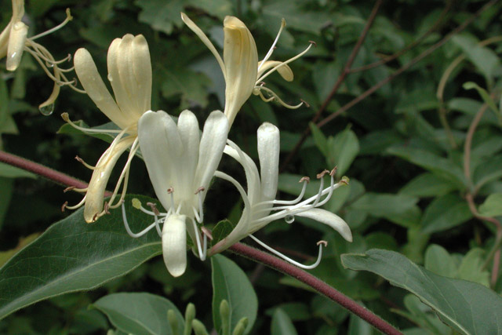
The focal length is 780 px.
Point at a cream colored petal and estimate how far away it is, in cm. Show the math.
Pixel: (238, 65)
Opposite edges: (230, 124), (238, 20)
Size in the image = √((238 − 230)² + (124 − 20)²) = 104 px
Actual size ≈ 2.0 cm
Depth = focal length × actual size ÷ size in the image = 780 × 2.0 ÷ 104 = 15.0 cm
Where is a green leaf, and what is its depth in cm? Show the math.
Pixel: (431, 163)
Opposite edges: (389, 147), (464, 178)
Size in the image = √((464 − 389)² + (178 − 147)²) = 81 px
Actual size ≈ 2.7 cm
Depth = focal length × actual size ÷ size in the image = 780 × 2.7 ÷ 81 = 26.0 cm
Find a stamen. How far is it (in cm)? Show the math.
Pixel: (289, 259)
Opposite edges: (249, 235), (320, 260)
Size in the image = √((320 − 249)² + (260 − 235)²) = 75 px
Actual size ≈ 1.5 cm
Depth = focal length × actual size ÷ size in the image = 780 × 1.5 ÷ 75 = 15.6 cm
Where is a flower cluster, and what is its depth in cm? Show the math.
Pixel: (194, 150)
Opposite edges: (74, 56), (321, 246)
Size in the image = √((321 − 74)² + (246 − 56)²) = 312 px
Actual size ≈ 5.8 cm
Depth = focal length × actual size ÷ size in the image = 780 × 5.8 ÷ 312 = 14.5 cm
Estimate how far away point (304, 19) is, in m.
0.288
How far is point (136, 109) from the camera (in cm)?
14.7
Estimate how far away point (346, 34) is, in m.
0.311
